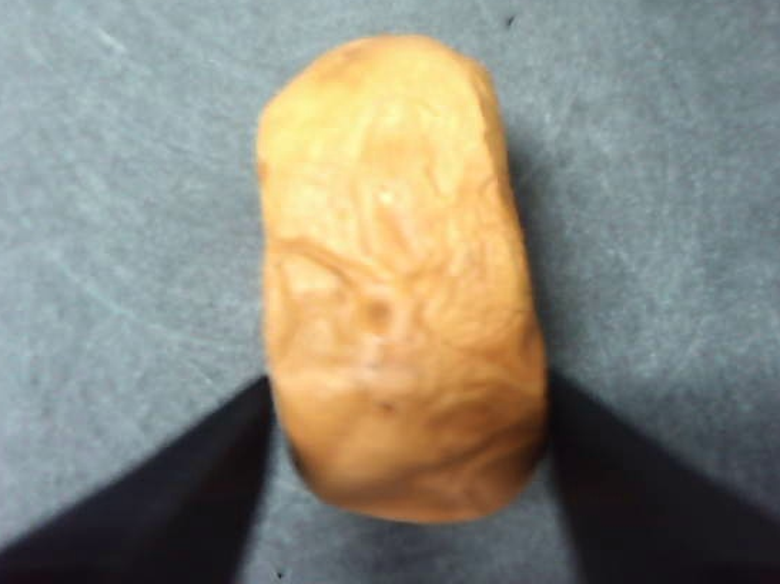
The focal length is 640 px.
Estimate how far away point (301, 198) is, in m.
0.103
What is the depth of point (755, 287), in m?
0.153
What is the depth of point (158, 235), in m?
0.151
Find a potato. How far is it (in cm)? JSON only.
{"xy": [405, 345], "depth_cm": 9.6}
